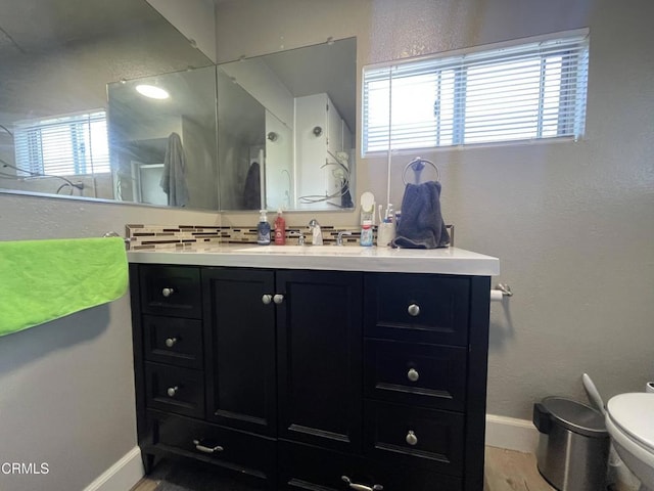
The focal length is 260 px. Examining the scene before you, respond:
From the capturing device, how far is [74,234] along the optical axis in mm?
842

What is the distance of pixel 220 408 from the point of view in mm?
923

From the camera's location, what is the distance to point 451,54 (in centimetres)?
118

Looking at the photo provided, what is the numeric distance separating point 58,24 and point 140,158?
43 centimetres

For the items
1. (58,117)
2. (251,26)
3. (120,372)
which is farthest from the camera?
(251,26)

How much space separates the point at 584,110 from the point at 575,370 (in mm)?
1076

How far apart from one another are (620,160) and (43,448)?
7.25ft

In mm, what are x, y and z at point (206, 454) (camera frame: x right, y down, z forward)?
(-438, 762, 958)

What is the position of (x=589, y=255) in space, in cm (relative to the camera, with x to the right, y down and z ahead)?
(108, 4, 108)

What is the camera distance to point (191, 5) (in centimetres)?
132

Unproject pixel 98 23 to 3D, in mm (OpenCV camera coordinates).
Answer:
(-811, -789, 933)

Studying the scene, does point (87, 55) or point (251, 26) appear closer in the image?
point (87, 55)

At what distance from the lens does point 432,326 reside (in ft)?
2.34

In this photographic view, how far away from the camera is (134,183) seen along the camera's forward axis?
41.9 inches

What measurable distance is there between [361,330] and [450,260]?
1.03 ft

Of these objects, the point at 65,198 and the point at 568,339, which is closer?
the point at 65,198

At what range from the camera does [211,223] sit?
4.83ft

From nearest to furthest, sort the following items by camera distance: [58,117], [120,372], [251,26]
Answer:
[58,117]
[120,372]
[251,26]

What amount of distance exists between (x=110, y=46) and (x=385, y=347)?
4.68ft

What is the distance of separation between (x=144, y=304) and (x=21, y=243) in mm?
415

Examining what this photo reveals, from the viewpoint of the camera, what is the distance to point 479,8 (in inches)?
44.2

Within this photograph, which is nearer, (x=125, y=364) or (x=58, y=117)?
(x=58, y=117)

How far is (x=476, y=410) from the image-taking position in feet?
2.25
